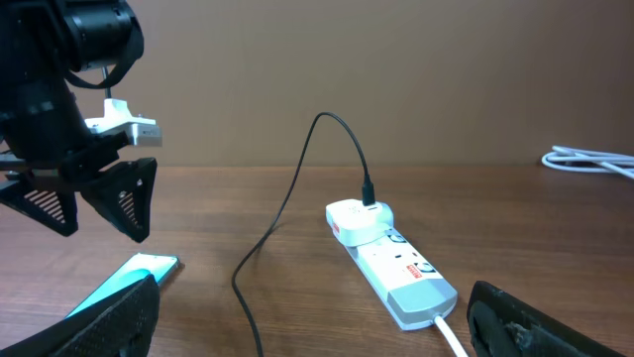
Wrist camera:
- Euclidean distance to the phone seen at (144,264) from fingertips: 37.1 cm.
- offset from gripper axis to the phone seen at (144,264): Left: 21.0 cm, down: 18.9 cm.
